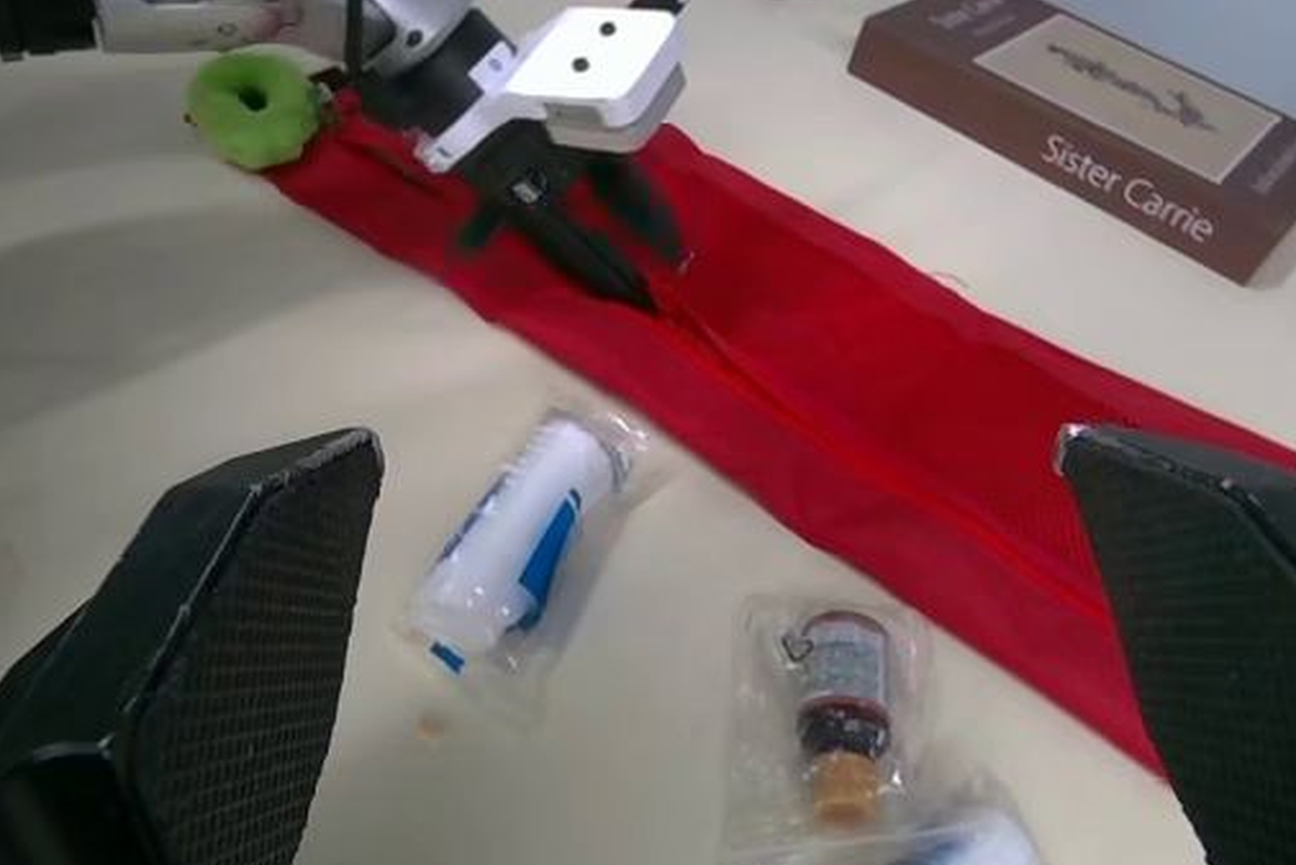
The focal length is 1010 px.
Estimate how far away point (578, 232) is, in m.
0.416
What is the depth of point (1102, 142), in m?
0.554
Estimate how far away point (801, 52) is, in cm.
63.9
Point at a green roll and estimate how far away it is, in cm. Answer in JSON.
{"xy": [252, 103], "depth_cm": 46.3}
